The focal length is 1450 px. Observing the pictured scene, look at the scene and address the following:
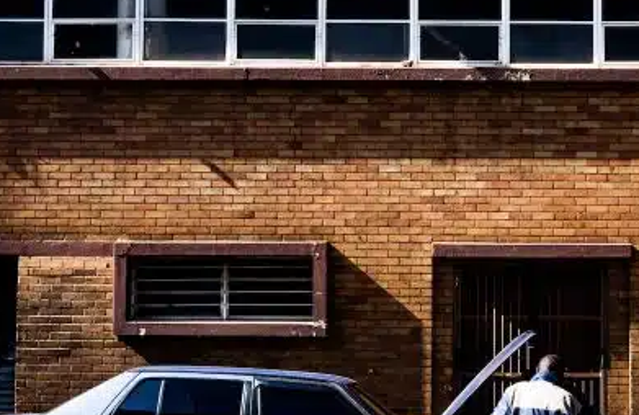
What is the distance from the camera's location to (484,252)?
43.1ft

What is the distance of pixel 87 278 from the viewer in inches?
532

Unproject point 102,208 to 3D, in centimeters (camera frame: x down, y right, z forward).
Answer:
(1, -200, 1361)

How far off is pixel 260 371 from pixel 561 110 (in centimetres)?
507

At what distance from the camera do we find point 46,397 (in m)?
13.4

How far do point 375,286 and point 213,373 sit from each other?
4.08 metres

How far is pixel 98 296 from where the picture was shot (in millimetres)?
13478

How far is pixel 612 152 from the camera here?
13237 mm

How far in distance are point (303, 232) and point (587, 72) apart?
301 centimetres

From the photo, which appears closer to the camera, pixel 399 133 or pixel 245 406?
pixel 245 406

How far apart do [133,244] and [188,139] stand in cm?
109

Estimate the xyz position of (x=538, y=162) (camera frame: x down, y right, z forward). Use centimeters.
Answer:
(-42, 202, 1328)

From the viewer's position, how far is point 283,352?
524 inches

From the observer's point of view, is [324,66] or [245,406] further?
[324,66]

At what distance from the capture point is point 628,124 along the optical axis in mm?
13246

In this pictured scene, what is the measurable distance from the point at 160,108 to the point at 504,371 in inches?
158

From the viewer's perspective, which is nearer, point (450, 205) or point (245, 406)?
point (245, 406)

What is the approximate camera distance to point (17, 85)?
1375 cm

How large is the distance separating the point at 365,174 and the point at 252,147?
1075 millimetres

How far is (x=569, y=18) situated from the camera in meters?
13.5

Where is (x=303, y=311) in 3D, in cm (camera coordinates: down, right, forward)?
(96, -15, 1343)
